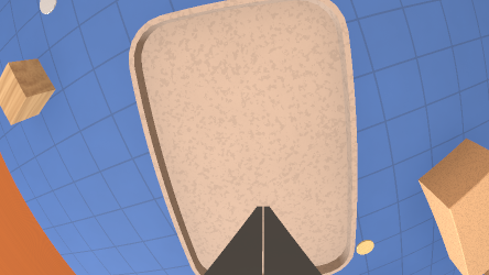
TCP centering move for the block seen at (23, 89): left: 7.4 in / up: 2.9 in
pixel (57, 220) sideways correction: left: 9.1 in
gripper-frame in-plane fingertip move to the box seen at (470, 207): right: 6.5 in / down: 0.8 in
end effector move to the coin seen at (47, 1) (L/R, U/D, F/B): left: 7.4 in / up: 5.7 in / forward: 2.5 in
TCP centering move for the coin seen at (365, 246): right: 3.9 in / down: 3.5 in
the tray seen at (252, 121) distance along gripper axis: 2.4 in
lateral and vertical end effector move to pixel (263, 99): right: 0.0 in / up: 2.0 in
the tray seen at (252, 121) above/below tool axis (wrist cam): up: 1.4 in
